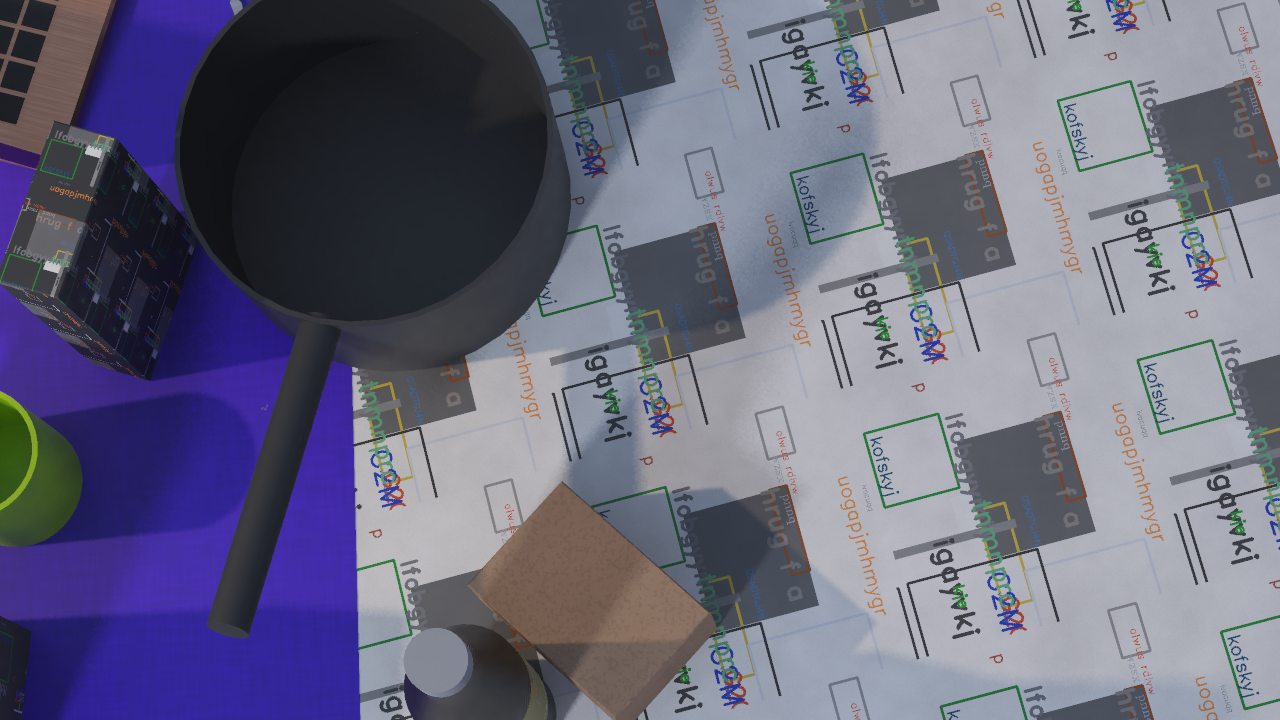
From the viewpoint of this shot, is the pot at pixel (366, 204) under 3.1 metres away? Return a boolean.

true

What distance is the box at pixel (593, 605) from the camera at (metres)? Leave out the unit.

1.53

what depth is the bottle at pixel (472, 678) at
In metres, please. Leave out the unit.

1.38

I want to know how far the box at pixel (593, 605) is from point (942, 81). In metres, please. Leave out the unit.

0.36

If I'm looking through this camera, how far away is point (413, 483) (metres)? Leave out the unit.

1.61

